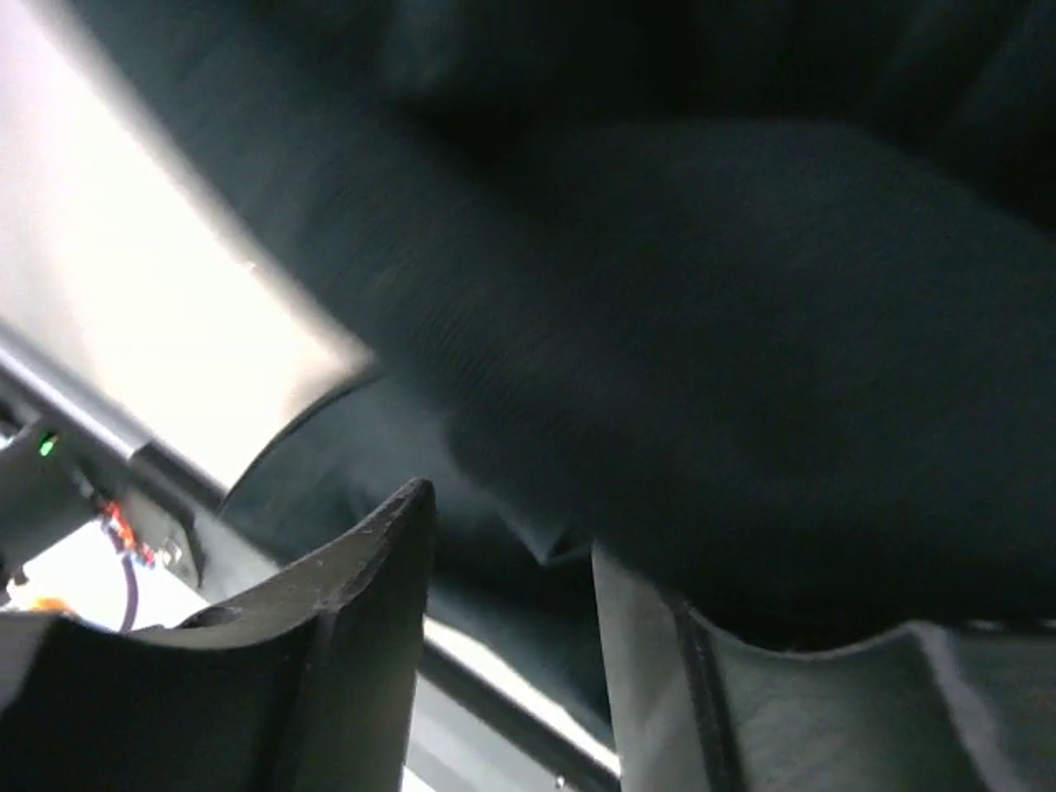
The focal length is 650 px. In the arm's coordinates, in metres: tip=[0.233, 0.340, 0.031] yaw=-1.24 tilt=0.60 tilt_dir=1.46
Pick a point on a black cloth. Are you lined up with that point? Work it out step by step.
Black cloth: at (698, 271)
Spot straight below the gripper: (564, 434)
Offset right in the image ~ 0.035 m
Offset up in the image ~ 0.066 m
Image right, in the arm's axes = (cos(yaw), sin(yaw)) = (cos(-1.24), sin(-1.24)) = (0.325, -0.946)
Image up, in the arm's axes = (-sin(yaw), cos(yaw)) = (0.946, 0.325)
Move = offset right * image right + offset up * image up = 0.035 * (0.325, -0.946) + 0.066 * (0.946, 0.325) = (0.074, -0.012) m
Target = tip + move = (0.233, 0.340) + (0.074, -0.012) = (0.307, 0.328) m
Length of the move = sqrt(0.074**2 + (-0.012)**2) = 0.075 m
Lined up (within 0.02 m)? 0.075 >= 0.02, so no
